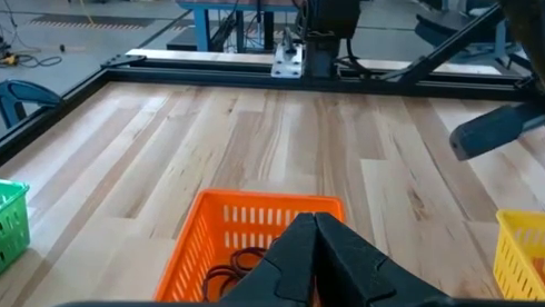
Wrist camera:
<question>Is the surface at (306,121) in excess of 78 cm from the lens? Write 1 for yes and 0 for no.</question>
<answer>0</answer>
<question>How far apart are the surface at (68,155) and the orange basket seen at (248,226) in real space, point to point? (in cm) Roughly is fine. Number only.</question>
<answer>27</answer>
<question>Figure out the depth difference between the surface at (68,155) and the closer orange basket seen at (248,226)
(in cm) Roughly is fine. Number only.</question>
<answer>14</answer>
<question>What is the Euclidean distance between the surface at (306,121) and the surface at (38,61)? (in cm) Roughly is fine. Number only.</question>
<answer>361</answer>
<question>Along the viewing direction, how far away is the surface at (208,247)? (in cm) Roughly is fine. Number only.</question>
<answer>28</answer>
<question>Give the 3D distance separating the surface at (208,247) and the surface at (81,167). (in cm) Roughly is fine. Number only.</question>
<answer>22</answer>
